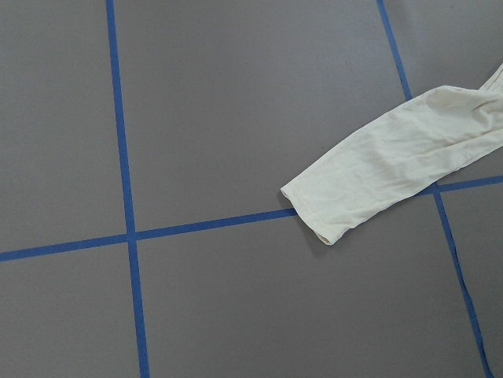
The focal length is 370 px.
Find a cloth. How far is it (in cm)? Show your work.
Position in the image: (437, 133)
Edges: (384, 114), (426, 187)
Apparent size = sqrt((426 - 384)^2 + (187 - 114)^2) = 84 px
Actual size: about 11.4 cm
Depth = focal length * actual size / apparent size = 370 * 11.4 / 84 = 50.2 cm
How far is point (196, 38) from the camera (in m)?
0.505
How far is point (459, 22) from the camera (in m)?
0.568
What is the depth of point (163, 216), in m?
0.441
